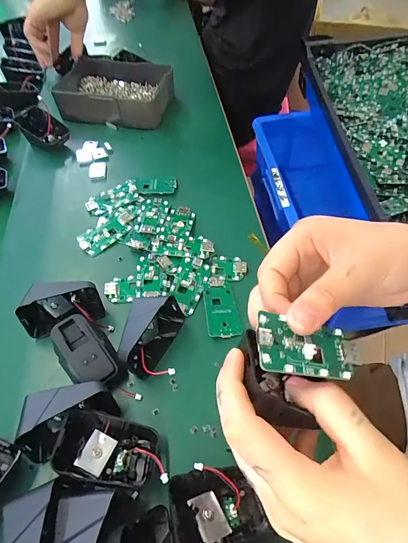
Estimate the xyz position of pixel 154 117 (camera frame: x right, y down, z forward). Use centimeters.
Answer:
(-7.4, -23.1, 52.7)

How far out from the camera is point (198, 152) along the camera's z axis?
1.707 ft

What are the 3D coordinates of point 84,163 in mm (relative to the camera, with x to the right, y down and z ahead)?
(-162, -147, 481)

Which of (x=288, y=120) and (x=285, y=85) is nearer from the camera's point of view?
(x=288, y=120)

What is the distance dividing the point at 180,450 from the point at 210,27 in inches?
34.18

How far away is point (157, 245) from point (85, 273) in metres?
0.081

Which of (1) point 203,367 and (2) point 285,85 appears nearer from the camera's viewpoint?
(1) point 203,367

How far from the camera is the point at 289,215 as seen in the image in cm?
58.8

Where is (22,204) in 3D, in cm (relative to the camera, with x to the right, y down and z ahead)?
(-23.4, -8.7, 45.6)

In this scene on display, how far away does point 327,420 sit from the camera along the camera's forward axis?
0.184m

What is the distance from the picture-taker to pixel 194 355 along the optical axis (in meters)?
0.316

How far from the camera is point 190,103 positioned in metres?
0.567

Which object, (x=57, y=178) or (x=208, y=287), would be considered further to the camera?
(x=57, y=178)

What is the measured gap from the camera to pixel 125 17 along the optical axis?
80.8 centimetres

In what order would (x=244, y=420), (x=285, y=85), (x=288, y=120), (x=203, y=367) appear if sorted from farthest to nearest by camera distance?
(x=285, y=85)
(x=288, y=120)
(x=203, y=367)
(x=244, y=420)

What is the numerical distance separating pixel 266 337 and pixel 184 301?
6.83 inches

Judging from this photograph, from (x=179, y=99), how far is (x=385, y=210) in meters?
0.365

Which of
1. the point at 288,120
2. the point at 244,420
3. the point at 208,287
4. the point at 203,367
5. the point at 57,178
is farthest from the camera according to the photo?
the point at 288,120

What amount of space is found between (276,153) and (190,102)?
0.278 meters

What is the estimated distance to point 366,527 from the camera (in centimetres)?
15.5

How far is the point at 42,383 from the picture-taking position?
307mm

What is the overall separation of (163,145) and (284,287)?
1.231ft

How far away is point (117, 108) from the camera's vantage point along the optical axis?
514mm
